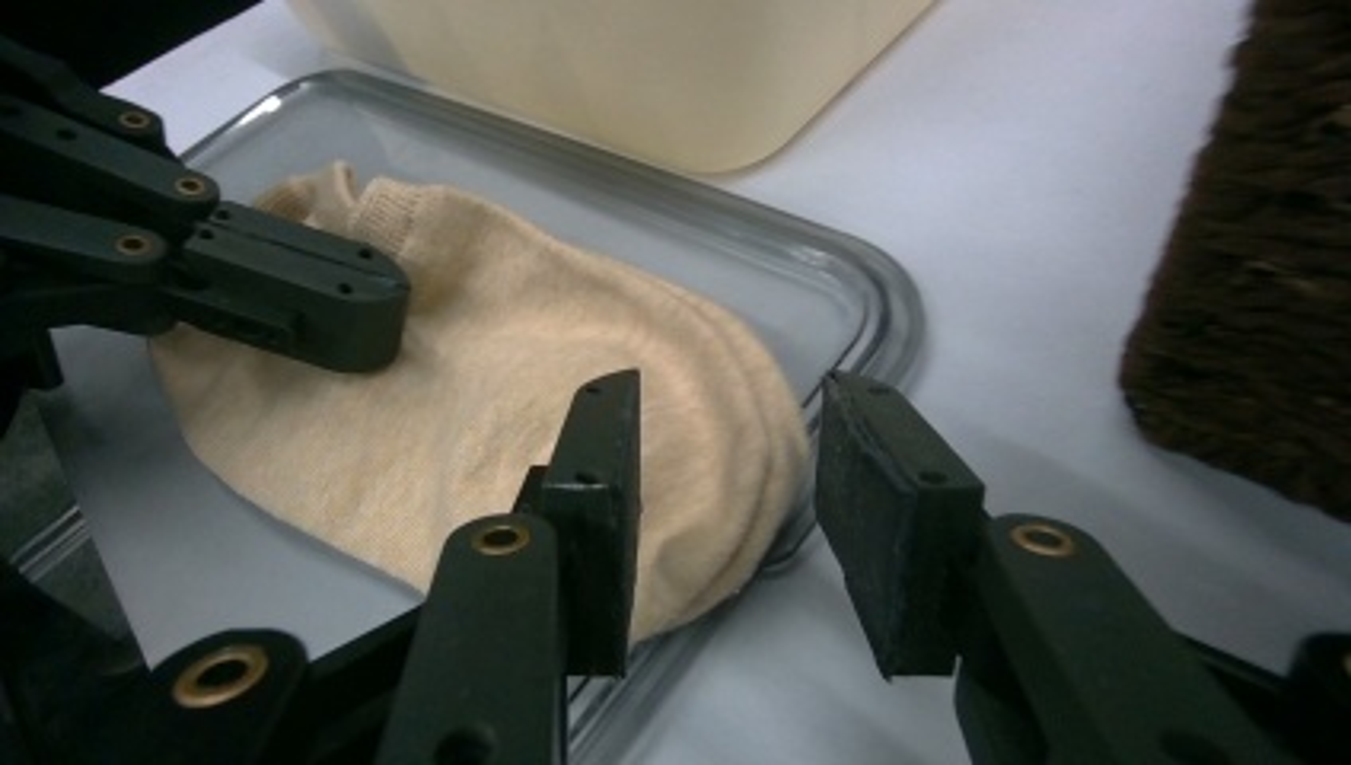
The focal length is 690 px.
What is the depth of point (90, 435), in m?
0.196
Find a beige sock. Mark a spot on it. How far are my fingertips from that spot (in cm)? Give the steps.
Where the fingertips would meet: at (728, 422), depth ≈ 11.2 cm
Beige sock: at (479, 384), depth ≈ 14.5 cm
Ahead = object depth - fingertip depth = 14.5 - 11.2 = 3.3 cm
Right of the fingertips ≈ -5.0 cm
Down from the fingertips ≈ -0.6 cm
Total distance = √(ahead² + right² + down²) = √(3.3² + (-5.0)² + (-0.6)²) = 6.0 cm
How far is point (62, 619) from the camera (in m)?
0.157
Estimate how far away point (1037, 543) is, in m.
0.065
